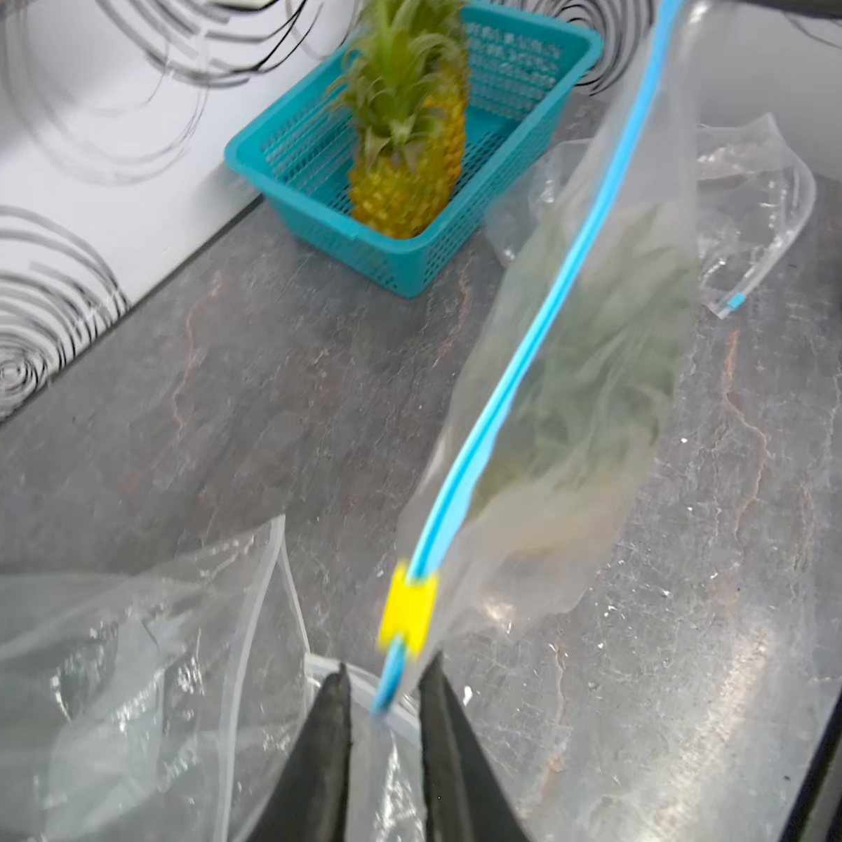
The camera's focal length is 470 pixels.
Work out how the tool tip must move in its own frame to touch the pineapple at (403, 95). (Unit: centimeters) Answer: Right: 1.7 cm / up: 13.9 cm / forward: 38.1 cm.
